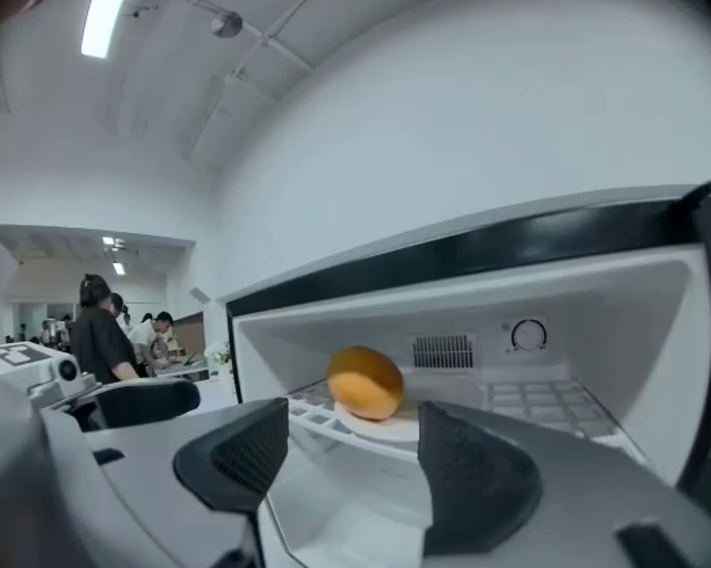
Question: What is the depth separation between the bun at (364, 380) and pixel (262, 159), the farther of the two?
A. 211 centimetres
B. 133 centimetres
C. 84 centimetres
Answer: B

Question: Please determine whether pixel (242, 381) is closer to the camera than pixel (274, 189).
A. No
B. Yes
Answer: B

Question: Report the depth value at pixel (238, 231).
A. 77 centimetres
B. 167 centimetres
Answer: B

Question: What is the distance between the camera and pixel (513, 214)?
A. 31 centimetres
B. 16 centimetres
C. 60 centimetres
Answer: C

